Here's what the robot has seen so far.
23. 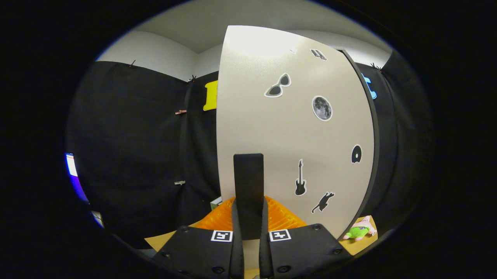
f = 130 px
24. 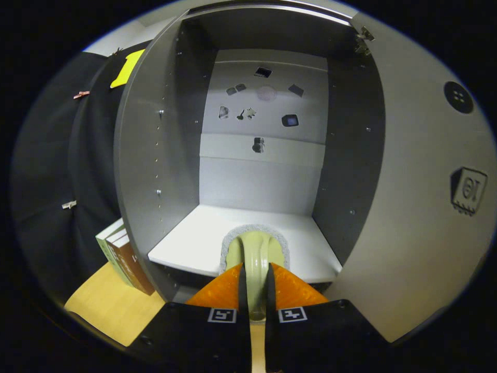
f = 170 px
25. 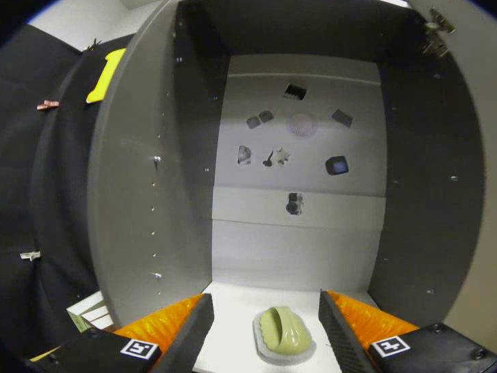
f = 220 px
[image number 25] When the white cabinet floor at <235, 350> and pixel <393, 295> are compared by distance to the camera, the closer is the white cabinet floor at <235, 350>.
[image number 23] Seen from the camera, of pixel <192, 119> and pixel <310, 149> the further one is pixel <192, 119>.
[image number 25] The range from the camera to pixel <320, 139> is 17 inches.
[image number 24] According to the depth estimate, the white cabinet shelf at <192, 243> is 12 inches from the camera.
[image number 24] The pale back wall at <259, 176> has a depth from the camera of 19 inches.
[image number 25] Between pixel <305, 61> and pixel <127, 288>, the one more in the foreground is pixel <127, 288>.
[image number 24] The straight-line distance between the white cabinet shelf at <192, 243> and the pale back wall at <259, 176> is 11 inches.
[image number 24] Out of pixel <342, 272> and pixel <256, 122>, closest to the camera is pixel <342, 272>.
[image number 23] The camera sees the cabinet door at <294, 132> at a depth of 7 inches.
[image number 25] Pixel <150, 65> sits 8 inches from the camera.
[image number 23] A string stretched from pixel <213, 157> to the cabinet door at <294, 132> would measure 40 inches.
